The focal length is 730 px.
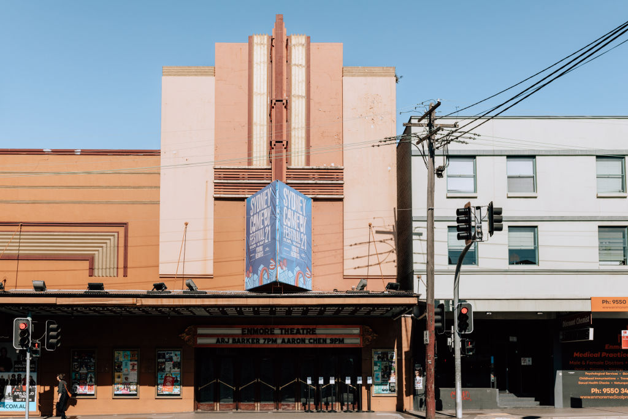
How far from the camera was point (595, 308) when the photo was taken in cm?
2917

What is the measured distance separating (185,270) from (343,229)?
7.02 metres

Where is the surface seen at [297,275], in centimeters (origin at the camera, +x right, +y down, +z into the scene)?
(-69, 271, 2972)

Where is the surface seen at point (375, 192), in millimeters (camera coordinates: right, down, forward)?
(2683, -755, 31906)

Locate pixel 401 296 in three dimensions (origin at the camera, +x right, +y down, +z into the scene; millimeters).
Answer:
(3285, 3274, 27281)

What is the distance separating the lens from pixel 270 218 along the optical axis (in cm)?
2922

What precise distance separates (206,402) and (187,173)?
32.5 feet

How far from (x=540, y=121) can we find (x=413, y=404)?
13288mm

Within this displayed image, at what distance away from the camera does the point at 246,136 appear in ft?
106

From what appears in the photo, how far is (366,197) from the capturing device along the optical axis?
31.9m

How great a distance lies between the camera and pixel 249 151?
32.1 meters

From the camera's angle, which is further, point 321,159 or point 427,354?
point 321,159

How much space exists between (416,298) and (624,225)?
10.2 m

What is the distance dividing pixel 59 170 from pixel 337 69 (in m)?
13.1

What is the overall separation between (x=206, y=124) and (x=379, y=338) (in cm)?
1206

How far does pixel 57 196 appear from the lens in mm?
31562

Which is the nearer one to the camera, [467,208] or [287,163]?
[467,208]

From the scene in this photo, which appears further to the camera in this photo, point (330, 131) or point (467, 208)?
point (330, 131)

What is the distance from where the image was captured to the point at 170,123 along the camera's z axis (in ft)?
106

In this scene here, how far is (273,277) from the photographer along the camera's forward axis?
94.0 ft

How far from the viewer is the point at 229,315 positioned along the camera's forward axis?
30672 mm
